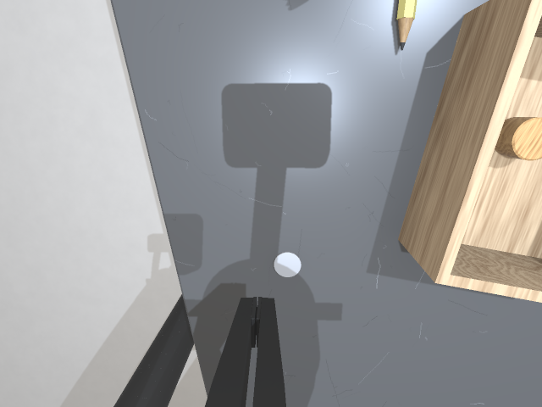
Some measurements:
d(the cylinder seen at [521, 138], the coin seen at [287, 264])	6.2 inches
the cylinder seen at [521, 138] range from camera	7.2 inches
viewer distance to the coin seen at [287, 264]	9.3 inches
